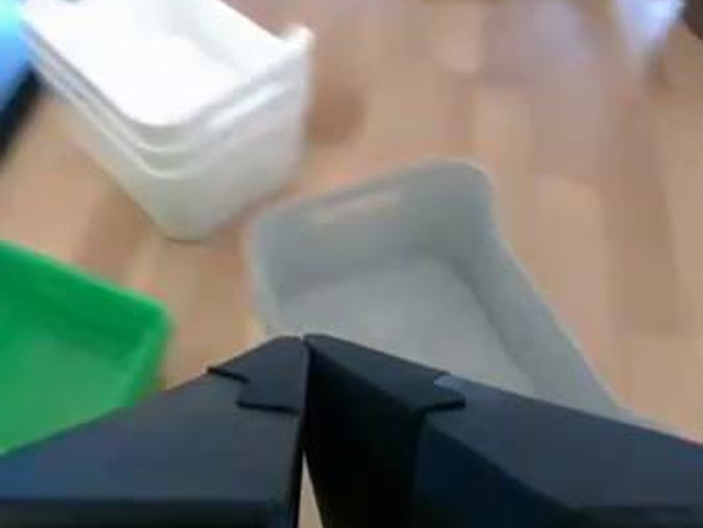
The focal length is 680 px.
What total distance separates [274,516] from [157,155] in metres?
0.41

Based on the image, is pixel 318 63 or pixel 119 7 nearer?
pixel 119 7

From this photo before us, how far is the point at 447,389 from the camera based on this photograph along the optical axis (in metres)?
0.08

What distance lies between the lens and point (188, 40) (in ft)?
1.88

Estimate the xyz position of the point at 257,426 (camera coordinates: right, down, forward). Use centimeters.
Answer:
(-0.9, 1.6, 6.6)

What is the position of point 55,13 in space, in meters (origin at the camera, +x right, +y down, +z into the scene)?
(-0.229, -0.195, 0.491)

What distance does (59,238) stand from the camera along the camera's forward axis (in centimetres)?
50.0

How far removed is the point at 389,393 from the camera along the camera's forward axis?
79 mm

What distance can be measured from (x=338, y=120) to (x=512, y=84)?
0.563ft

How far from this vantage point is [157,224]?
0.50 meters

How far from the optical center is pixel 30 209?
0.52 meters

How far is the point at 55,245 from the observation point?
49.7cm

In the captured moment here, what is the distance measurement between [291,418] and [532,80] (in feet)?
2.13

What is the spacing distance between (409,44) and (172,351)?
41.2 centimetres

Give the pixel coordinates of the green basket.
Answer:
(9, 343)

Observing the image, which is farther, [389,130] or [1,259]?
[389,130]

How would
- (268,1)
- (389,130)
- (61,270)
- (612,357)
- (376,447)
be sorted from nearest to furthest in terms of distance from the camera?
(376,447)
(61,270)
(612,357)
(389,130)
(268,1)

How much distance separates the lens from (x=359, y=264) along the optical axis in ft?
1.54
